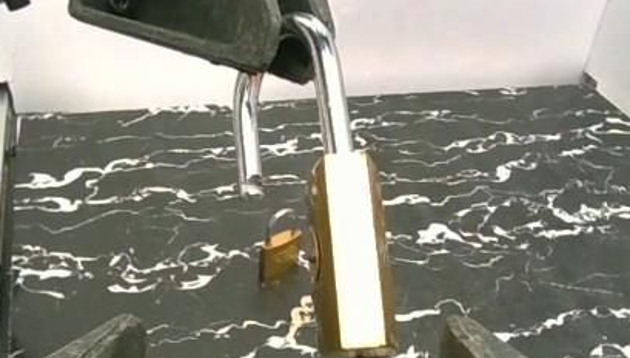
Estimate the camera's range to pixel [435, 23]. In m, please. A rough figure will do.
Approximately 0.84 m.
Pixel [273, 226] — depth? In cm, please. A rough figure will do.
About 59 cm from the camera.
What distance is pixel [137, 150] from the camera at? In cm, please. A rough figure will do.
The depth is 66 cm.
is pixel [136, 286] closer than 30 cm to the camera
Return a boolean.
false
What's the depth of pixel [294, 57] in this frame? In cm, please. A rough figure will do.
Pixel [294, 57] sits about 16 cm away.
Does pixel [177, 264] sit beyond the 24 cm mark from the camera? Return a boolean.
true
